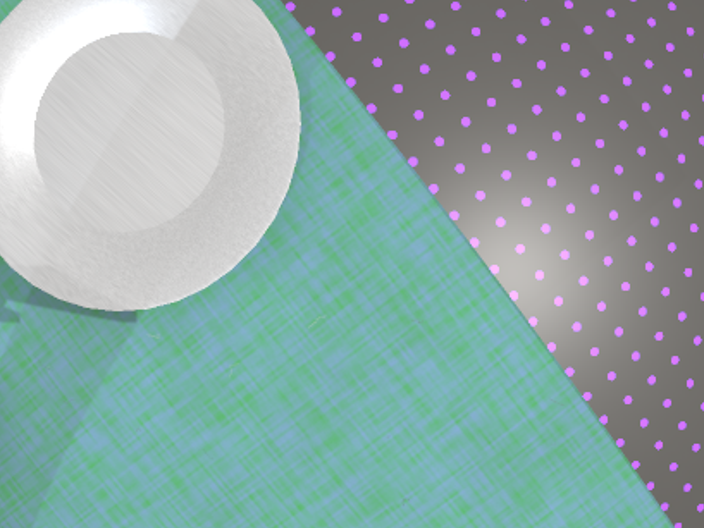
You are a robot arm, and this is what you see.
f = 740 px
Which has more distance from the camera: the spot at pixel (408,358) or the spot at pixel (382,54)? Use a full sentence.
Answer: Comparing how far the spot at pixel (382,54) and the spot at pixel (408,358) are from the camera, the farther is the spot at pixel (382,54).
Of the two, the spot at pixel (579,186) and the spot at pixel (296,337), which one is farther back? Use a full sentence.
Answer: Of the spot at pixel (579,186) and the spot at pixel (296,337), the one with the larger depth is the spot at pixel (579,186).
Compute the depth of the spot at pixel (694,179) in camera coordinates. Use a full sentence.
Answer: In this image, the depth of the spot at pixel (694,179) is roughly 118.9cm.
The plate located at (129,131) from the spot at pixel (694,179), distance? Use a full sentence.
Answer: As the crow flies, the plate located at (129,131) to the spot at pixel (694,179) is 106.0cm.
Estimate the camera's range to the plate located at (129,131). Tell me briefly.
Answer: The depth of the plate located at (129,131) is 42.6cm.
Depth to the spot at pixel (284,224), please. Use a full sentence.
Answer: The image puts the spot at pixel (284,224) at a depth of 43.3cm.
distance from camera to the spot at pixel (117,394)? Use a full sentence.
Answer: From the lens, the spot at pixel (117,394) is about 43.7cm away.
